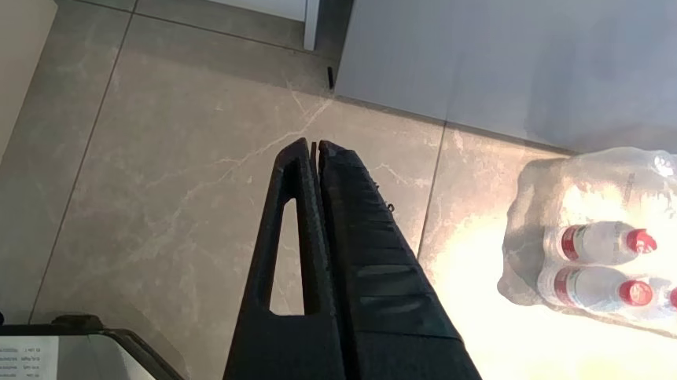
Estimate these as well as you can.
Q1. From the camera's point of view, is the spot at pixel x=19, y=342 or the spot at pixel x=347, y=133 farther away? Use a full sentence.
A1. Of the spot at pixel x=347, y=133 and the spot at pixel x=19, y=342, the more remote from the camera is the spot at pixel x=347, y=133.

Q2. From the camera's point of view, is the spot at pixel x=107, y=63 or the spot at pixel x=36, y=6 farther away? Use a full sentence.
A2. Of the spot at pixel x=36, y=6 and the spot at pixel x=107, y=63, the more remote from the camera is the spot at pixel x=107, y=63.

Q3. How far does the camera sit from the spot at pixel x=99, y=308? Use a full sentence.
A3. Seen from the camera, the spot at pixel x=99, y=308 lies at a depth of 31.6 inches.

Q4. If I drew a straight line from the spot at pixel x=19, y=342 to the spot at pixel x=511, y=282, how long would it be? Use a full sentence.
A4. Going straight from the spot at pixel x=19, y=342 to the spot at pixel x=511, y=282 covers 28.6 inches.

Q5. How far is the spot at pixel x=36, y=6 located from the spot at pixel x=347, y=133? Use a full sentence.
A5. The vector from the spot at pixel x=36, y=6 to the spot at pixel x=347, y=133 has a length of 21.4 inches.

Q6. If I'm looking through this camera, how far away is the spot at pixel x=36, y=290? Use a full sentence.
A6. The depth at the spot at pixel x=36, y=290 is 31.2 inches.

